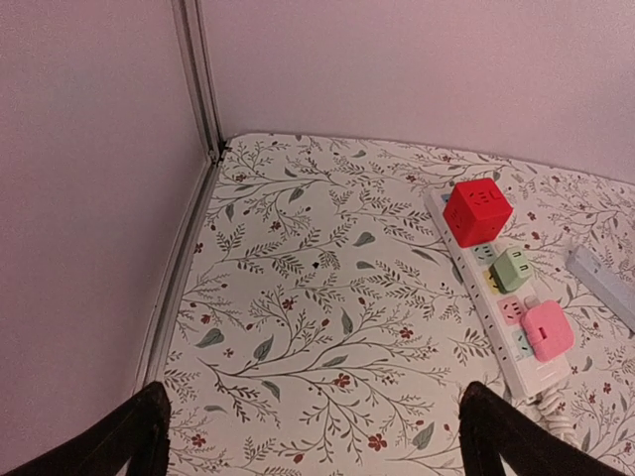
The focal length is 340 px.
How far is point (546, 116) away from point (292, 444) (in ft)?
2.04

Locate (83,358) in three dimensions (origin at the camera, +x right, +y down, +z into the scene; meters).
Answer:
(-0.224, 0.122, 0.262)

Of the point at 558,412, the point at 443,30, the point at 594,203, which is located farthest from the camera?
the point at 594,203

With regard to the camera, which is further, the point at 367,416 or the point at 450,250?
the point at 450,250

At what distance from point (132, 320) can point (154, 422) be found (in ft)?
1.08

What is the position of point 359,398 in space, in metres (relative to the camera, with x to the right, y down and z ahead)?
(0.047, 0.170, 0.320)

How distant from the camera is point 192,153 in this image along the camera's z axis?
0.52 metres

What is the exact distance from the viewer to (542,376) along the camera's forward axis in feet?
0.97

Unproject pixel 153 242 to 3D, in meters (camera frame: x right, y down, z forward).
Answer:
(-0.212, 0.012, 0.412)

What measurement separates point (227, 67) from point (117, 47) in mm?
216

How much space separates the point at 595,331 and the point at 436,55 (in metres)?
0.46

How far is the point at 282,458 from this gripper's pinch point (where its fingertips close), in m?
0.26

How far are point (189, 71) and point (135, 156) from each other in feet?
0.58

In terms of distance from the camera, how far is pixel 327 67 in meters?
0.46

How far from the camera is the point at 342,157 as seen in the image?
1.742 feet

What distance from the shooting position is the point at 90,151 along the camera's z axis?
26.4cm

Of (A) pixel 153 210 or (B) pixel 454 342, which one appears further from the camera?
(A) pixel 153 210

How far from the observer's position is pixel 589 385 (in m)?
0.31

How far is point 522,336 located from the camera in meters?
0.33

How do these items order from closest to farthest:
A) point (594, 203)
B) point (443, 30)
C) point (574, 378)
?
point (574, 378) → point (443, 30) → point (594, 203)

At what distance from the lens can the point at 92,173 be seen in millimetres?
272

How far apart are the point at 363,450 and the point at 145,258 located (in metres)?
0.34

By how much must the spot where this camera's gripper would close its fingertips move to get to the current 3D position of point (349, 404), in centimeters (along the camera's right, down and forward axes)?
(3.6, 12.2, 22.3)

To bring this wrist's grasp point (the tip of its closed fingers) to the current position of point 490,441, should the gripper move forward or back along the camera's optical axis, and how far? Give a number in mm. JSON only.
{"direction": "back", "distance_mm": 17}

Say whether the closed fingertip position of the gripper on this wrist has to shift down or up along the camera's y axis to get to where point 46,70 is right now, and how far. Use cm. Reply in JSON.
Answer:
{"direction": "up", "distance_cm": 17.9}

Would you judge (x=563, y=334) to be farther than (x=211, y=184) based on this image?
No

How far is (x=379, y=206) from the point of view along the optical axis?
18.52 inches
